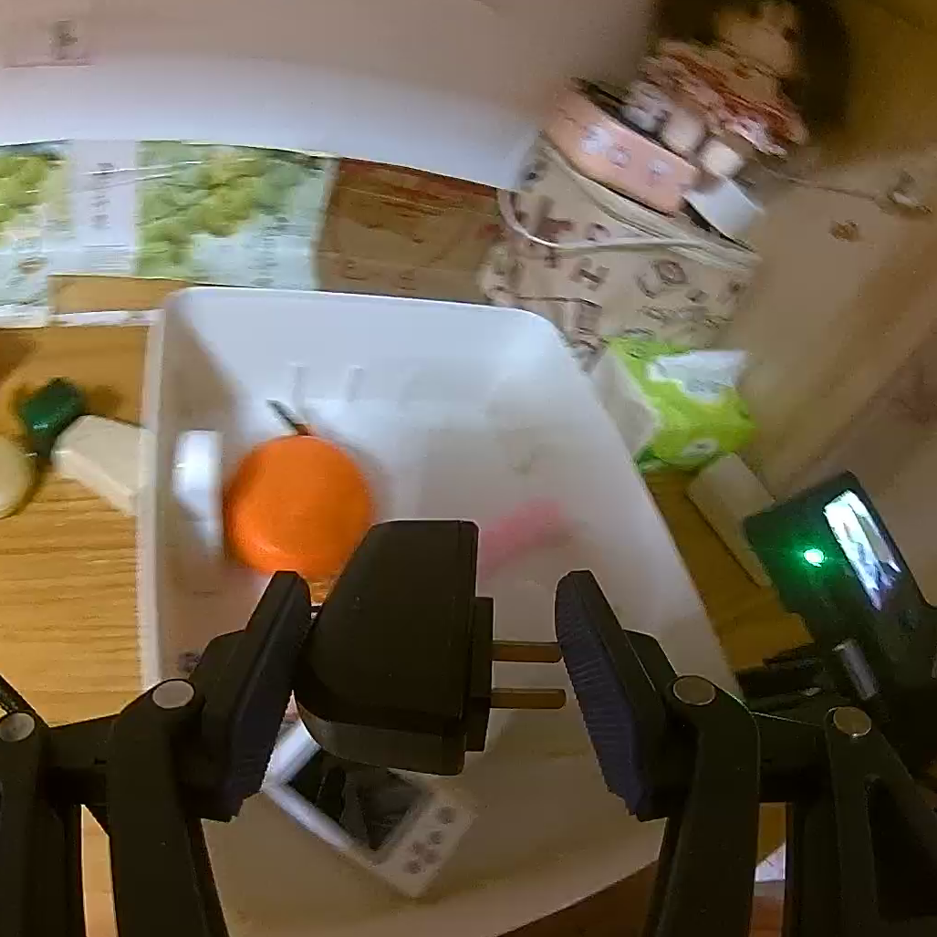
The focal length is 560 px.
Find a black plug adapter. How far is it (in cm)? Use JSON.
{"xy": [393, 681], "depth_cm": 9.8}
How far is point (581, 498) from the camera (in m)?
0.327
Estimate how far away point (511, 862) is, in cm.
20.9
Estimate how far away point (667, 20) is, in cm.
33.8
